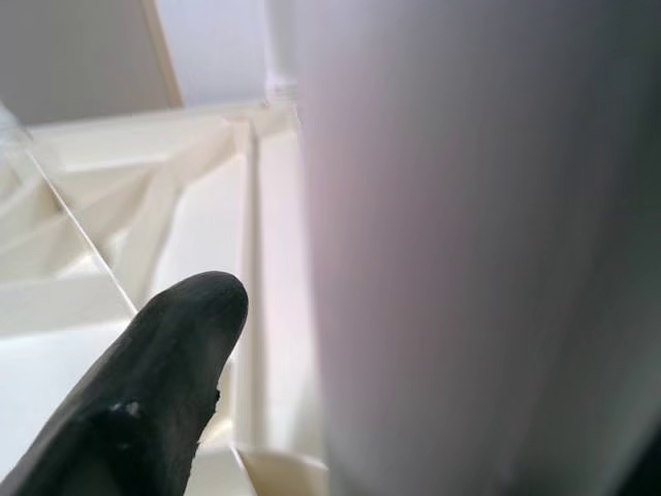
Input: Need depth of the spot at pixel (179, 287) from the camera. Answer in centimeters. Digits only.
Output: 8.7
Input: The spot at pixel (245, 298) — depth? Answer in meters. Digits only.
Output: 0.097
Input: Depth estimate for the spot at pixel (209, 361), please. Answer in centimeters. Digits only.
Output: 7.4
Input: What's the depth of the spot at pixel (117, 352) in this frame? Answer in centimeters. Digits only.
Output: 6.7
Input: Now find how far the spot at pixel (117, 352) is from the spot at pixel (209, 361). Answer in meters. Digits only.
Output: 0.015
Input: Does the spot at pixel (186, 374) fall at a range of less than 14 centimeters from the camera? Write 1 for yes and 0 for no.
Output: 1
